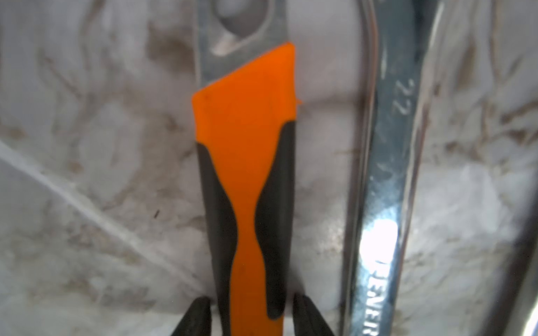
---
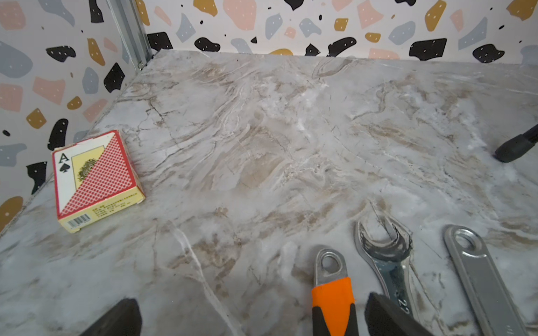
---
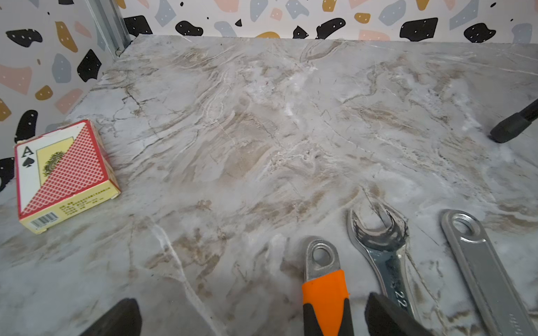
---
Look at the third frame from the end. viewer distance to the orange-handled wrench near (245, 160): 61 mm
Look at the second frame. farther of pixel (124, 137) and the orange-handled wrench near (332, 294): pixel (124, 137)
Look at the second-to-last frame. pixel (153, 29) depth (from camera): 436 mm
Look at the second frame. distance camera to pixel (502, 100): 352 mm
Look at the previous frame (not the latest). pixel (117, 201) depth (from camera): 195 mm
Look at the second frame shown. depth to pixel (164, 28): 434 mm
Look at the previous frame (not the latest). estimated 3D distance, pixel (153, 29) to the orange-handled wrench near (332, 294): 500 mm
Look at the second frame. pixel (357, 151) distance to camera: 269 mm
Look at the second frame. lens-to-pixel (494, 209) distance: 227 mm
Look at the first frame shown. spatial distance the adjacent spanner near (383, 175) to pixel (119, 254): 95 mm
